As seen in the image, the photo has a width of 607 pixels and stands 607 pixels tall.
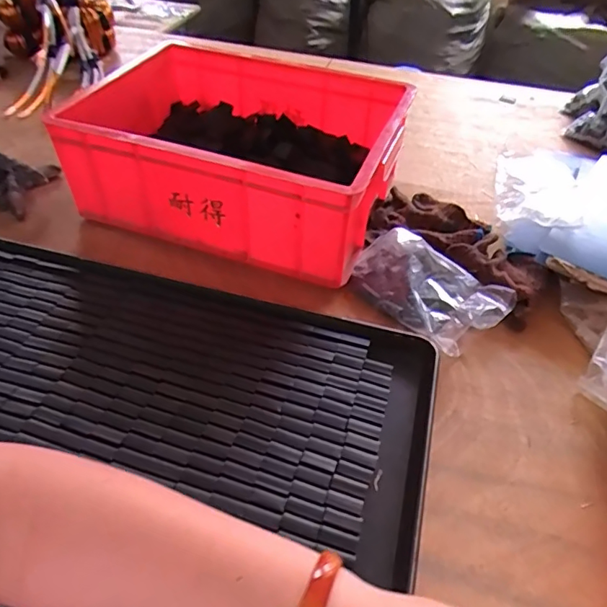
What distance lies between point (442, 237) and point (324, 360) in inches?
10.72

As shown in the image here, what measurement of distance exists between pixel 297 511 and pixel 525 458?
0.747 ft

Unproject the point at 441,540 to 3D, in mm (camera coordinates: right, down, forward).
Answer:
(116, 199, 422)

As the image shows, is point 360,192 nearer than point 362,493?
No

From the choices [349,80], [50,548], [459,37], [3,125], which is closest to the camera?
[50,548]

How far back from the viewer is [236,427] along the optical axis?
47.3 centimetres

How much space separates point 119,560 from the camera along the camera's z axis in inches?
10.44

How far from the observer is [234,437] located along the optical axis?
18.27 inches

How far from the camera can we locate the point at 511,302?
0.578 metres

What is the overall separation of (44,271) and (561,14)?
2354mm

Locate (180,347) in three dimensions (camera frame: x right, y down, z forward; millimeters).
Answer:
(-132, 47, 538)

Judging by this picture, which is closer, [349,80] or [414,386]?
[414,386]

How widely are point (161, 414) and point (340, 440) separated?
172 mm

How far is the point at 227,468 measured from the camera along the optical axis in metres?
0.444

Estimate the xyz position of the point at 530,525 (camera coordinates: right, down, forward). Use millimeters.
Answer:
(197, 192, 434)

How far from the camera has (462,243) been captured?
665 mm

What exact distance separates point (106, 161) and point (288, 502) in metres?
0.463

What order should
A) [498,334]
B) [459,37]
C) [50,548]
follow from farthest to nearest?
[459,37]
[498,334]
[50,548]

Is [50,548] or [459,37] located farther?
[459,37]

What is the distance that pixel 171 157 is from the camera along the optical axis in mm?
568

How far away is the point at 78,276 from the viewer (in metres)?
0.592

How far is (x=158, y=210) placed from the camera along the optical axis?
65.8 cm

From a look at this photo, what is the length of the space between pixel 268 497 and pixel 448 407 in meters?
0.209
